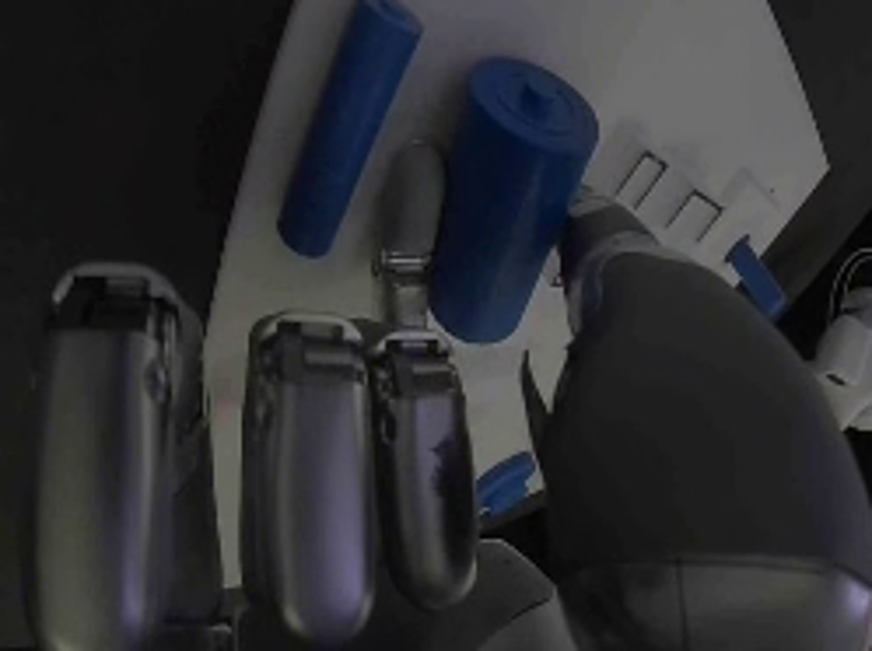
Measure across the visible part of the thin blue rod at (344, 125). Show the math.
Real span ≈ 1.3 cm
Edges: (314, 114), (376, 138)
Span in pixels = √((376 - 314)² + (138 - 114)²) = 66 px
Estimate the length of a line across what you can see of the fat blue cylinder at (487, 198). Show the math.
Real span ≈ 2.9 cm
Edges: (445, 186), (566, 221)
Span in pixels = √((566 - 445)² + (221 - 186)²) = 126 px
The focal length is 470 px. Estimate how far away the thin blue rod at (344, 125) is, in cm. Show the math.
Distance from the camera = focal length · real span / span in pixels = 470 · 1.3 / 66 = 9.3 cm
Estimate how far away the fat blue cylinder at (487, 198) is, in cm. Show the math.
Distance from the camera = focal length · real span / span in pixels = 470 · 2.9 / 126 = 10.8 cm
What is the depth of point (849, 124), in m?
0.281
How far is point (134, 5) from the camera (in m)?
0.071
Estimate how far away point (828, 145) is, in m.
0.279
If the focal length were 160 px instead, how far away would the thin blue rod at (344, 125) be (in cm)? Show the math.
Distance from the camera = focal length · real span / span in pixels = 160 · 1.3 / 66 = 3.2 cm
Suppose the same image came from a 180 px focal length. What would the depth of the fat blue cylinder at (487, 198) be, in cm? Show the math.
Distance from the camera = focal length · real span / span in pixels = 180 · 2.9 / 126 = 4.1 cm
